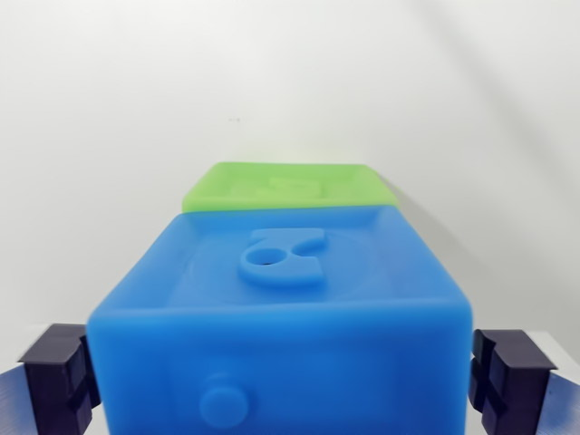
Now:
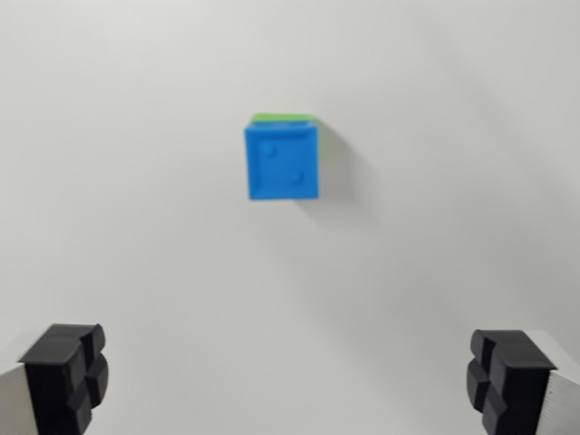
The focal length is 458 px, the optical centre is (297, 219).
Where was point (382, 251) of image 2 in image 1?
out of view
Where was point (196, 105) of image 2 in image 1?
[51, 139]
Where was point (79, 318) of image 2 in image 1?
out of view
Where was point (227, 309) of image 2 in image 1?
out of view
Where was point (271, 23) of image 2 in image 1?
out of view
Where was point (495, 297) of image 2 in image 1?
out of view
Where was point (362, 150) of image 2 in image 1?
[494, 254]
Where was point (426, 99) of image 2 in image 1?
out of view
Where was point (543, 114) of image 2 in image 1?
out of view
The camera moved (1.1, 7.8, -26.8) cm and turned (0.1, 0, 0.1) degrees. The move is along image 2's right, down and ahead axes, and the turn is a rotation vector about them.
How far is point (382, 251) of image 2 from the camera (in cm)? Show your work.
Match in image 1: out of view, so can't triangulate
Depth ~ 46.5 cm
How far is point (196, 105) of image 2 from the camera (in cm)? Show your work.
Match in image 1: (51, 139)
Lens distortion: small
Without the rotation = (51, 139) rotated by (-0.1, 0, -0.1) degrees = (51, 140)
Parallax in x = 51 - 196 = -145 px
Pixels from centre = 51 - 297 = -246 px
Depth = (focal length * move right - pixels from centre * move ahead) / parallax = (458 * 1.1 - (-246) * (-26.8)) / (-145) = (503.8 - 6592.8) / (-145) = -6089 / (-145) = 42.0 cm
